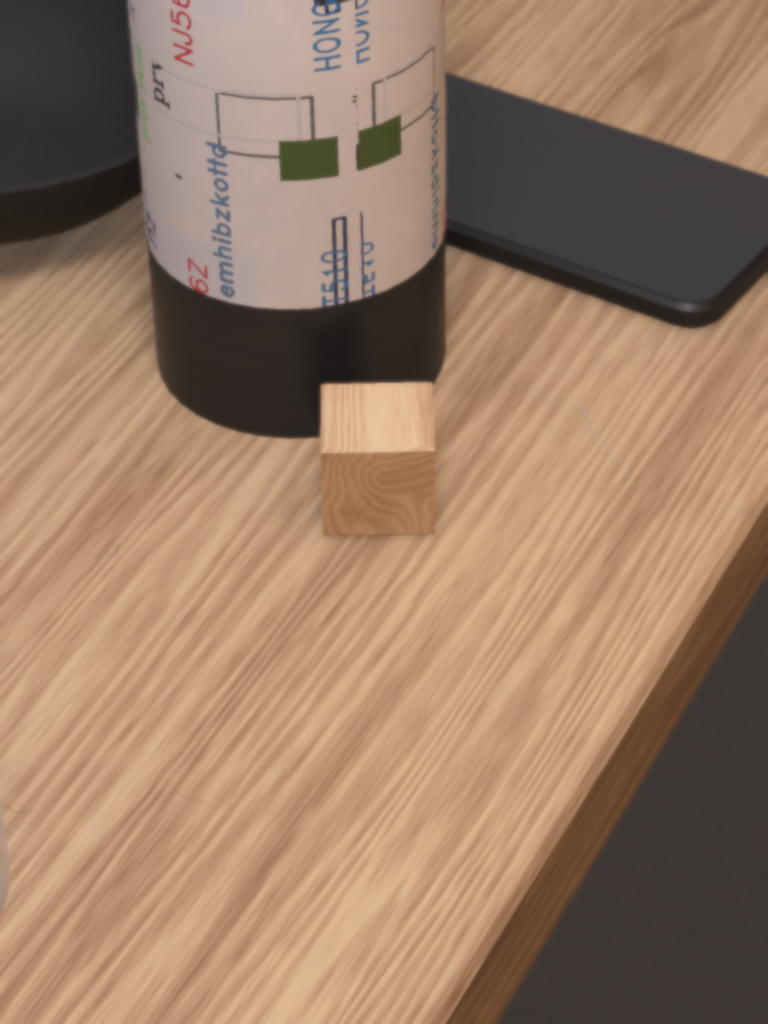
straight-line distance the block @ column 377, row 459 to the phone @ column 600, row 207:
146 mm
point column 712, row 709 depth estimate:
1972 mm
distance to point column 725, row 571 minus distance to point column 95, row 963:
98 mm
lens-to-block @ column 377, row 459 distance:
702 mm
3D dist point column 712, row 709 to point column 68, row 662:
1324 mm
